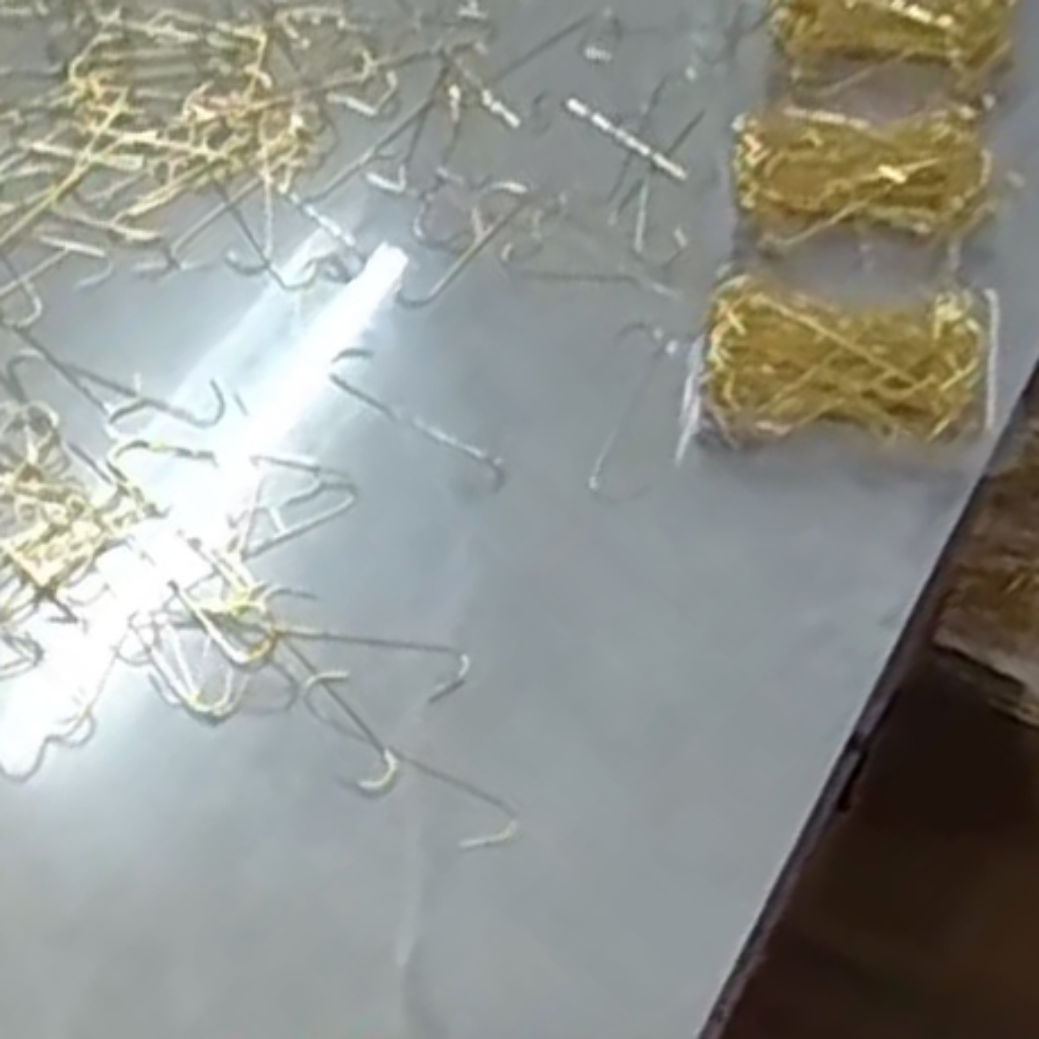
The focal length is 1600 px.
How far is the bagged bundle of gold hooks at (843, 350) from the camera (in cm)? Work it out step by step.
Edge pixels: (699, 357), (991, 378)
Actual span ≈ 7.9 cm
Span in the image = √((991 − 699)² + (378 − 357)²) = 293 px
Depth = focal length × actual span / span in the image = 1600 × 7.9 / 293 = 43.1 cm
